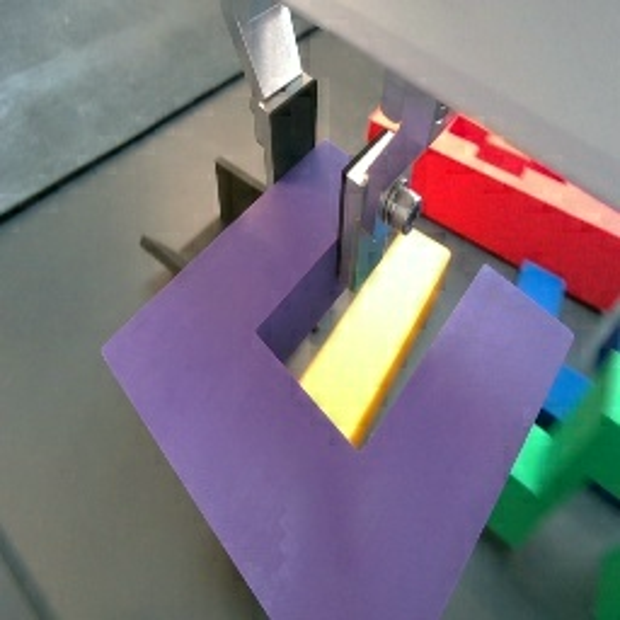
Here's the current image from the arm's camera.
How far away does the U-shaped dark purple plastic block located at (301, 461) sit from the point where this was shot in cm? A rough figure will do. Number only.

10

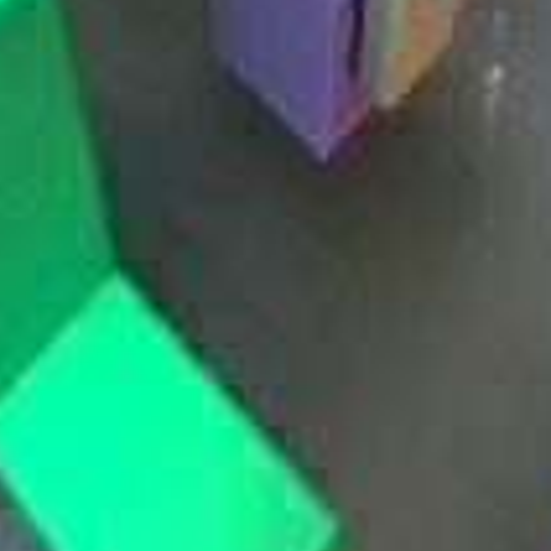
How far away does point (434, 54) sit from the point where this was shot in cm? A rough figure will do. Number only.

15

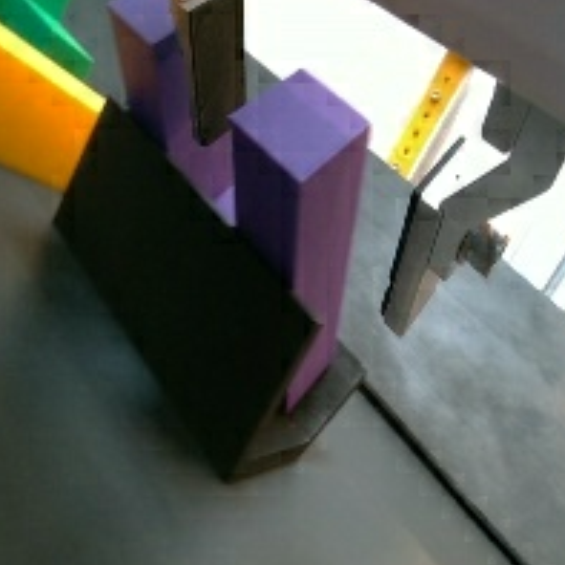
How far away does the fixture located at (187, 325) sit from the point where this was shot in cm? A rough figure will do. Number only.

15

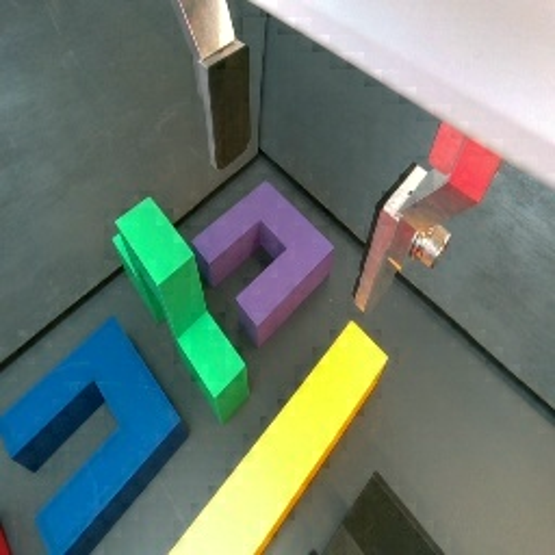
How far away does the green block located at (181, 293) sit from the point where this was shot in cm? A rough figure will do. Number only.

25

